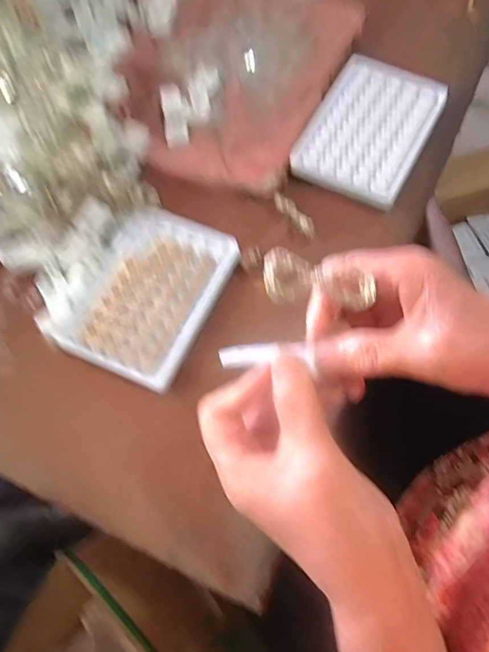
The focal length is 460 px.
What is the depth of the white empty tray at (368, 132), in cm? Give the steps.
Endpoints: (399, 68), (335, 192)
Physical size ≈ 12.3 cm
Size in pixels = √((399 - 335)² + (192 - 68)²) = 140 px
Distance from the camera = focal length × physical size / size in pixels = 460 × 12.3 / 140 = 40.4 cm
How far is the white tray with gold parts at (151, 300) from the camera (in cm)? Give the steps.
Endpoints: (171, 212), (88, 362)
Physical size ≈ 13.5 cm
Size in pixels = √((171 - 88)² + (362 - 212)²) = 171 px
Distance from the camera = focal length × physical size / size in pixels = 460 × 13.5 / 171 = 36.3 cm
